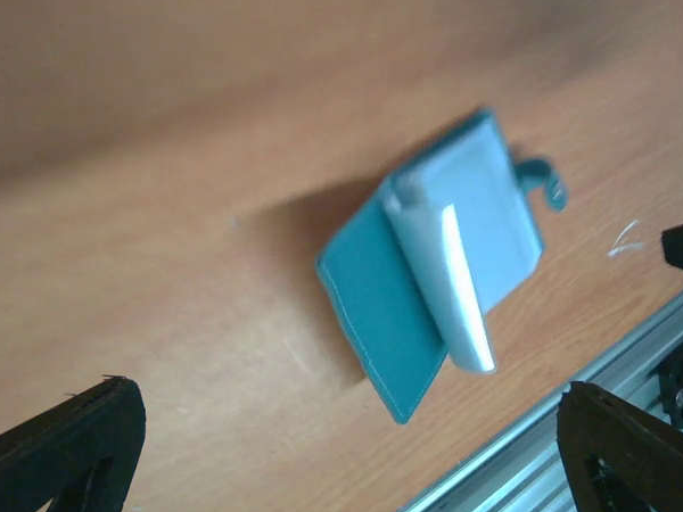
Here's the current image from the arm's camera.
> Estimate the distance from the camera to the spot at pixel 258,134.
A: 210 mm B: 96 mm C: 462 mm D: 43 mm
A
> From where this photo was taken, how far away is the spot at pixel 660,105?
A: 144 mm B: 221 mm C: 341 mm D: 93 mm
C
> What depth does the camera see the spot at pixel 149,258 at?
A: 97 mm B: 197 mm
B
> I'd like the distance from the camera to the spot at pixel 386,485.
A: 270 mm B: 591 mm
A
> How far away from the viewer does the spot at pixel 344,95 sit?
A: 366 mm B: 226 mm C: 964 mm D: 594 mm
B
